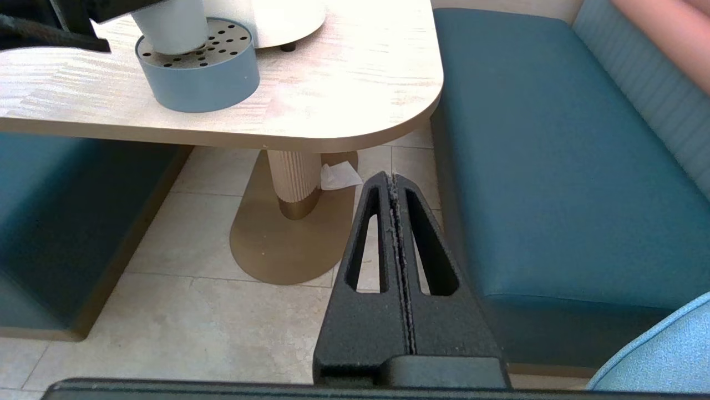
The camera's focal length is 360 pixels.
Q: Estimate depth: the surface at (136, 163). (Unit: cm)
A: 102.9 cm
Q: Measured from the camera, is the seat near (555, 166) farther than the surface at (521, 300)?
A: yes
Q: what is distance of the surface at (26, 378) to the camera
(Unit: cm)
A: 86.6 cm
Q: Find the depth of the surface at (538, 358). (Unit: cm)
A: 76.9 cm
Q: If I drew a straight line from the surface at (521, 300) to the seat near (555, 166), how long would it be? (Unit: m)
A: 0.323 m
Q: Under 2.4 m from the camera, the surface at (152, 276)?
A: yes
